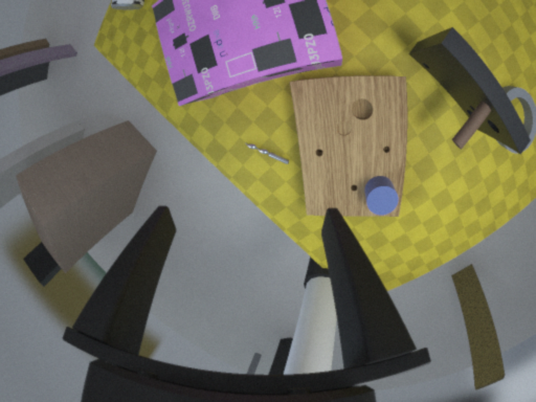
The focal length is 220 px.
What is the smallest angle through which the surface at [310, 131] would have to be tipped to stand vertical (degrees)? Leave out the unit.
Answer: 90
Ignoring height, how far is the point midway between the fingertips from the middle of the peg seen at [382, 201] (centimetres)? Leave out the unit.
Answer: 13.3
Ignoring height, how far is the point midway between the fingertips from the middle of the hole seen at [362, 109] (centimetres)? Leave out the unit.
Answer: 7.5
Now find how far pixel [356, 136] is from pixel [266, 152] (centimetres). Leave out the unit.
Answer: 14.5
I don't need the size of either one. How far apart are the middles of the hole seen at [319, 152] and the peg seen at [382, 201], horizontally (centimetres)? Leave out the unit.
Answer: 10.2
